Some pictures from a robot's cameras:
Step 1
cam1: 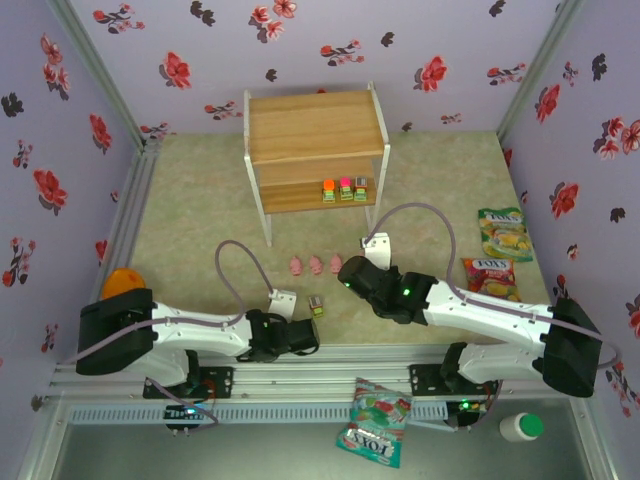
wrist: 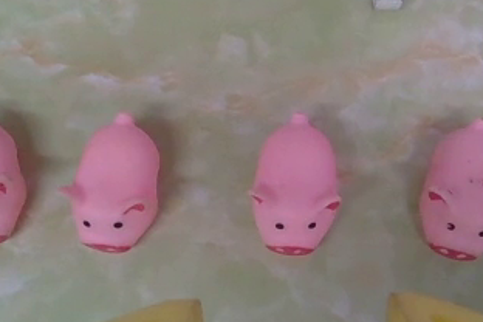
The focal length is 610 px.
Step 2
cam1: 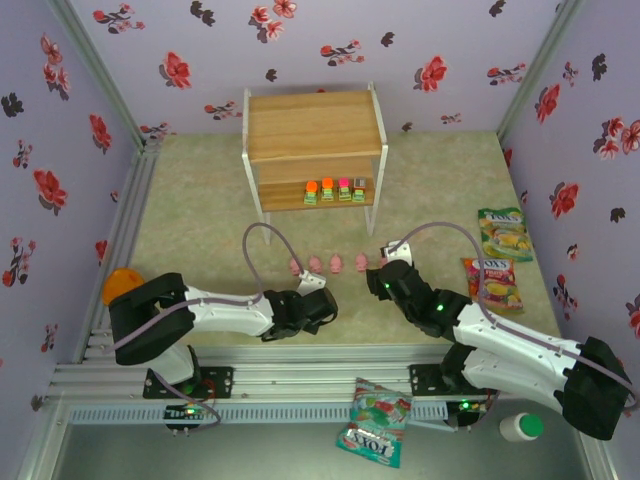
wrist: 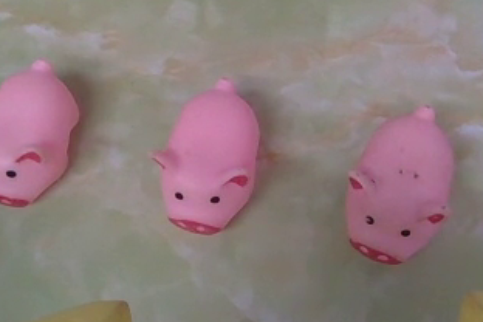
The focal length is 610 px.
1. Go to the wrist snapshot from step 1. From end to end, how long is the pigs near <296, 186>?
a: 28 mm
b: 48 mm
b
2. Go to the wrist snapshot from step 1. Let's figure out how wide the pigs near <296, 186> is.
31 mm
